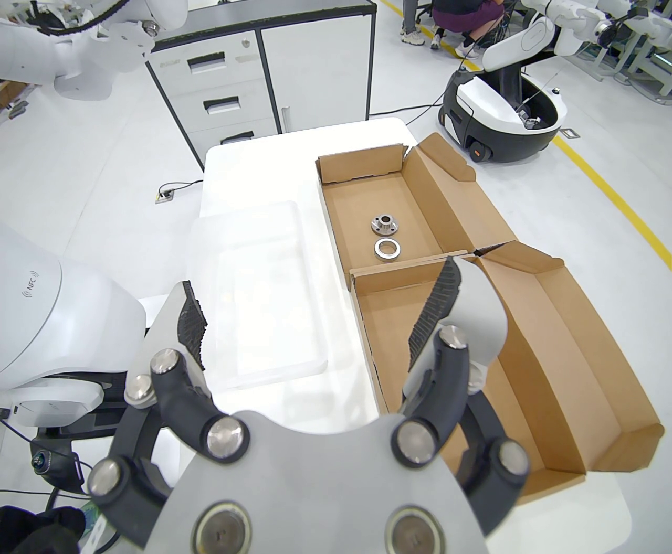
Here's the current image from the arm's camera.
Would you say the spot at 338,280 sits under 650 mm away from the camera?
yep
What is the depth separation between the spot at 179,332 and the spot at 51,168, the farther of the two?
1824 mm
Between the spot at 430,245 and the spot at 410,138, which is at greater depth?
the spot at 410,138
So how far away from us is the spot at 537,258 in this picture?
460 mm
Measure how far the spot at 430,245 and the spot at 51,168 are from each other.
2871 mm
